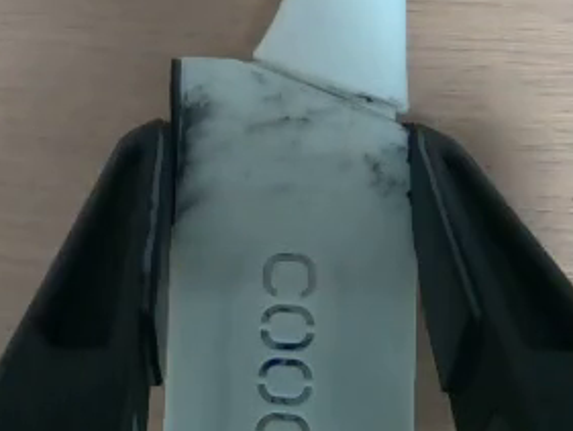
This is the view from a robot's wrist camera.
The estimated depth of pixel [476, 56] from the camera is 14.5 cm.
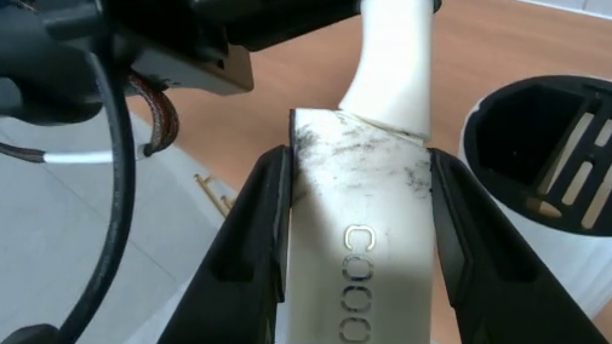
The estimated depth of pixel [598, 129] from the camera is 26.8 cm.
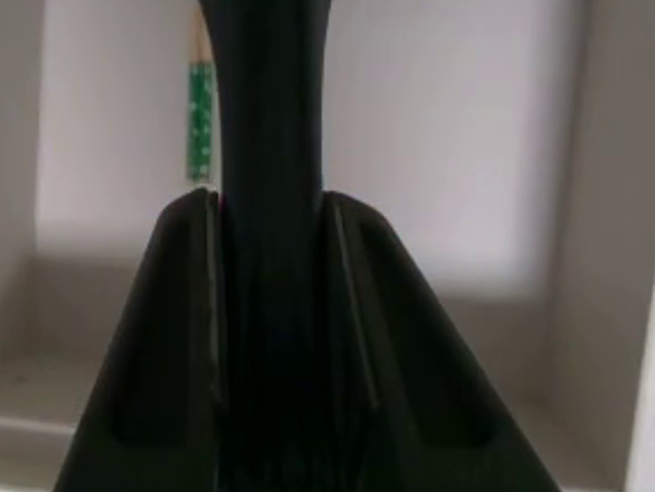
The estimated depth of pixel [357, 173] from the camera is 47.1 cm.
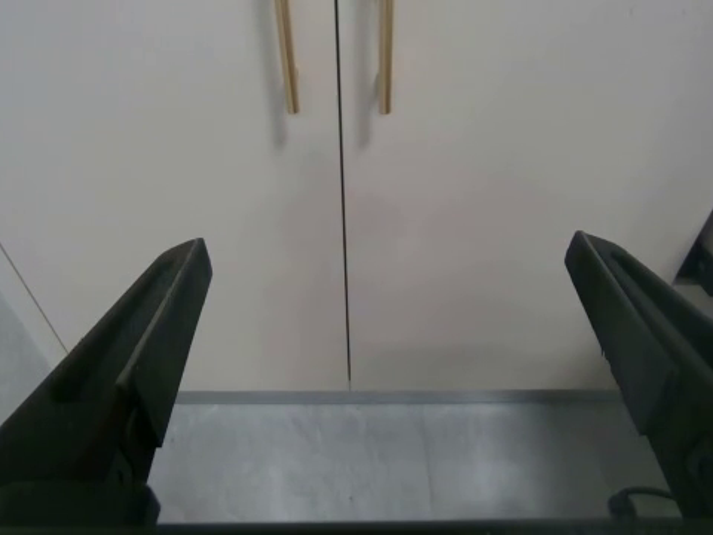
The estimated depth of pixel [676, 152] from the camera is 48.7 cm.
